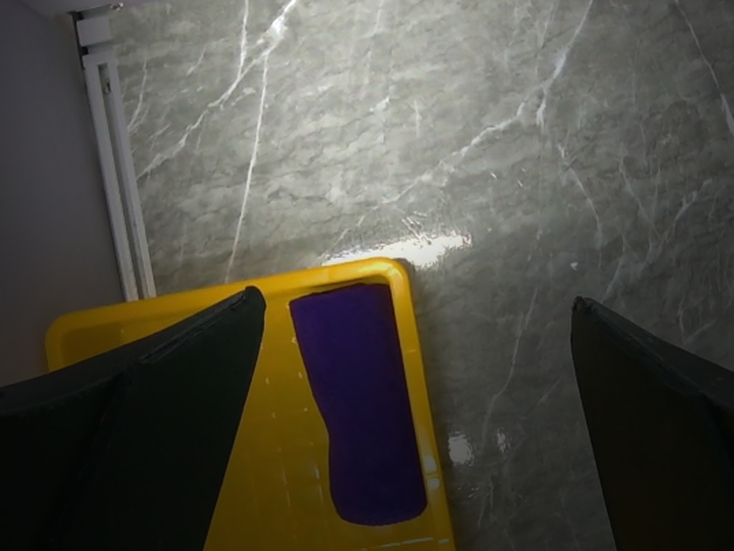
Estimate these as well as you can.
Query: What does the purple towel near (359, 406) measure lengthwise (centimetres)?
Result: 15.8
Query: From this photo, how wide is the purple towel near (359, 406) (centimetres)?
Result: 5.9
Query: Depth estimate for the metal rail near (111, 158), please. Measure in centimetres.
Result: 43.1
